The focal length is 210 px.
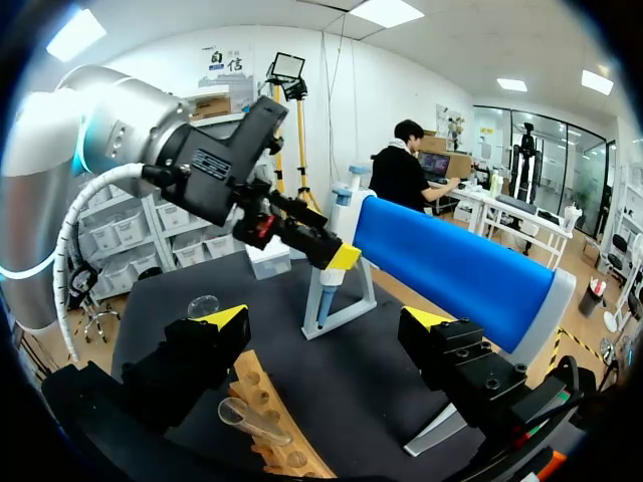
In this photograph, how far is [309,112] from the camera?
7.121 feet

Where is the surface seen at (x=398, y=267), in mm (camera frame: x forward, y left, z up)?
(198, -71, -33)

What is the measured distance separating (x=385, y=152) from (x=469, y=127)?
14.956 feet

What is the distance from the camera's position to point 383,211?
0.709 feet

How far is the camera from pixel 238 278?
0.54m

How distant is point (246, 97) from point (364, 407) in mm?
2441

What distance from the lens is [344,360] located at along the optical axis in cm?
31.5

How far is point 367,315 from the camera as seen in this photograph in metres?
0.41

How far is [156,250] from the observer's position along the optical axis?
1500mm

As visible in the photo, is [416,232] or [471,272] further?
[416,232]

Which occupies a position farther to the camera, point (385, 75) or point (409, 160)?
point (385, 75)

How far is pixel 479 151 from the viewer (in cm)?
405.3

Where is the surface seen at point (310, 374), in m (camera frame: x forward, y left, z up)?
(0.294, 0.024, -0.230)

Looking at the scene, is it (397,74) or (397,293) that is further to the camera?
(397,74)

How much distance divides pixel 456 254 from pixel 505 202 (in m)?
1.60

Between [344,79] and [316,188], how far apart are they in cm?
150.9

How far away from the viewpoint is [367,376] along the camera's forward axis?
28.3 centimetres

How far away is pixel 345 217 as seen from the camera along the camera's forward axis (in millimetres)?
230

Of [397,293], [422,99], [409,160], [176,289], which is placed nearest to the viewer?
[176,289]

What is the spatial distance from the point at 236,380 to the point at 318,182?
95.74 inches

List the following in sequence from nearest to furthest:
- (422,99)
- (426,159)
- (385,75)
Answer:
1. (426,159)
2. (385,75)
3. (422,99)

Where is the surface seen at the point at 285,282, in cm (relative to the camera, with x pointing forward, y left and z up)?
(52.1, 10.1, -12.2)

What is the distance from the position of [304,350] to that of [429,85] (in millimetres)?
4400
